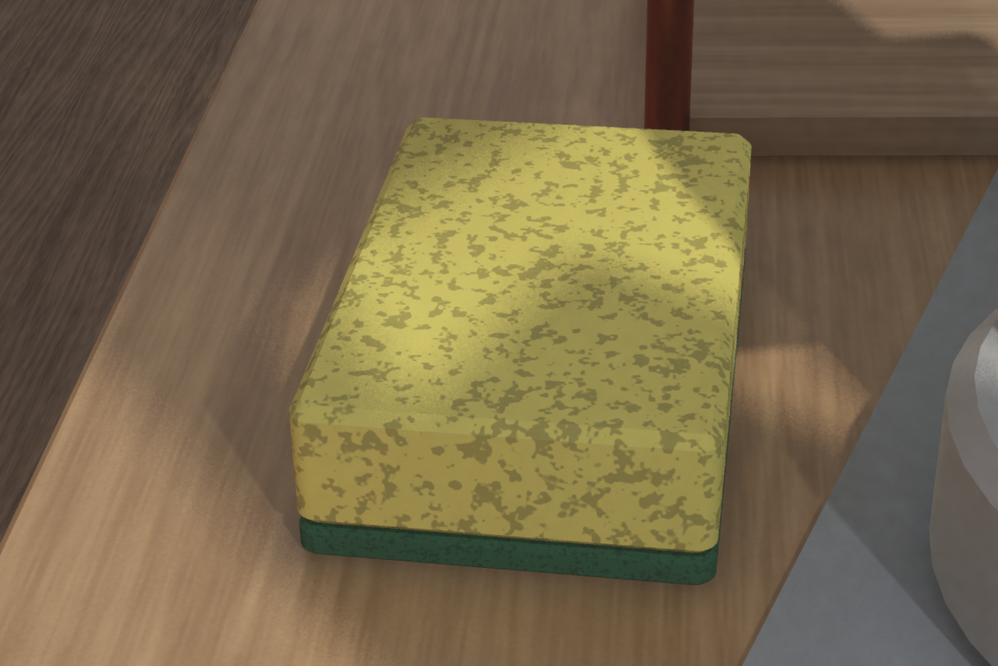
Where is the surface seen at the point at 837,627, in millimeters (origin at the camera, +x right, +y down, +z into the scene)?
(54, 47, 315)

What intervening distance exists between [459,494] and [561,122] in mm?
167

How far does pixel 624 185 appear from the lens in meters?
0.38

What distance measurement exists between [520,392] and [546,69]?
0.19m

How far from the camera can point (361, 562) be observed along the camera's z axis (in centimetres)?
33.3

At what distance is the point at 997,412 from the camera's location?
30.4 cm

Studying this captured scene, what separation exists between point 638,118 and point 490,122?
0.248 ft

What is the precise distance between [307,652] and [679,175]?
125 millimetres

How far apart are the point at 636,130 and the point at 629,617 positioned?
4.64 inches

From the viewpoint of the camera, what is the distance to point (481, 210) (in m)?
0.37

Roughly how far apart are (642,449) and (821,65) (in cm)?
18.5

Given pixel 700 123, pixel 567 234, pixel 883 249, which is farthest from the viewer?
pixel 700 123

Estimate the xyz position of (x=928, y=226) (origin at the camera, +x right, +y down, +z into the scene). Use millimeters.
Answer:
(92, -23, 425)

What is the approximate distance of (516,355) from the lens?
33.1cm

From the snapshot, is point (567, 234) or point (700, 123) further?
point (700, 123)

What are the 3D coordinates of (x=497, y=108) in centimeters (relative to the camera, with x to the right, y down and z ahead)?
(0.0, -5.4, 47.7)

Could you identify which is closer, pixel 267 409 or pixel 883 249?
pixel 267 409

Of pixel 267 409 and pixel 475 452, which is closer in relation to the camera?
pixel 475 452

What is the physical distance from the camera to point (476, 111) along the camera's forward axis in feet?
1.56

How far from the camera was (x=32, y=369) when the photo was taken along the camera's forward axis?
1.68m

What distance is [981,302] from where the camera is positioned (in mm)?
396

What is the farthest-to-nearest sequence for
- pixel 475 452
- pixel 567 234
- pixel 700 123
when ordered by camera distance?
pixel 700 123
pixel 567 234
pixel 475 452

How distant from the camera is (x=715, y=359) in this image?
0.33 metres
